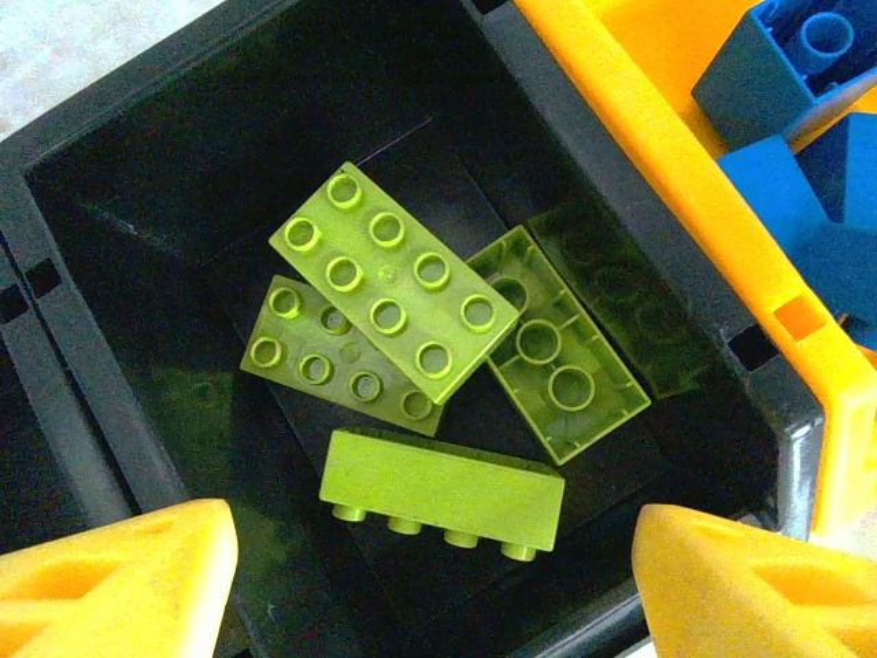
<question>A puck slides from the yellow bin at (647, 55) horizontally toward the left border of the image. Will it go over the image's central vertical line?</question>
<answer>yes</answer>
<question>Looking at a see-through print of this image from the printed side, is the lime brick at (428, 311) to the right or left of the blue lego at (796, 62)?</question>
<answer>left</answer>
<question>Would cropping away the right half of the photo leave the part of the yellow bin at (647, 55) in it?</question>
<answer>no</answer>
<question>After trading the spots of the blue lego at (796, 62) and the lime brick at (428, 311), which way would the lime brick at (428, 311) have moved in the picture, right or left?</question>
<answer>right</answer>
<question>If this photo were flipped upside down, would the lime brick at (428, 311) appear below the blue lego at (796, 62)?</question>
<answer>no</answer>
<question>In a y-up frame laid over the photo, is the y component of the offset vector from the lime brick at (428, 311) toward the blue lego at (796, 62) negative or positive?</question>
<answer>positive</answer>
